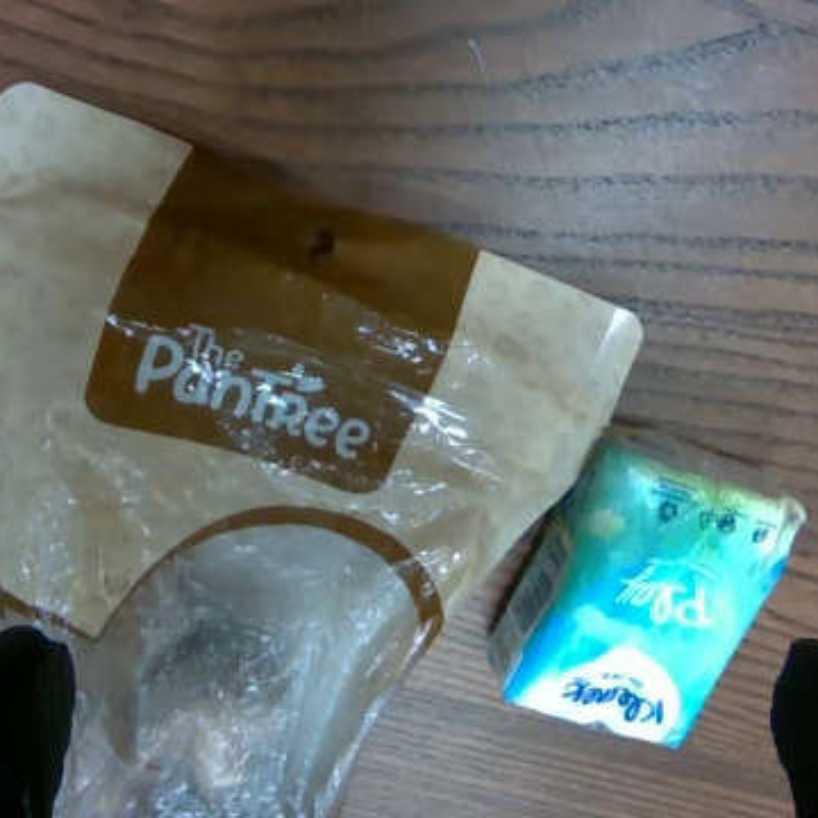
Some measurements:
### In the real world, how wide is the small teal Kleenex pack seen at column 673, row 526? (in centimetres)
Something like 5.3cm.

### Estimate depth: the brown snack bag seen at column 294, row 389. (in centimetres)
About 16.6cm.

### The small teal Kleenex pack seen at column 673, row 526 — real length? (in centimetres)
I'd say 7.7cm.

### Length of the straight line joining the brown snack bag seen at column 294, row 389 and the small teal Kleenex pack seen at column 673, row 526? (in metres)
roughly 0.092m

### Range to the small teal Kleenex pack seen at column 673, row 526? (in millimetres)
171mm or so.

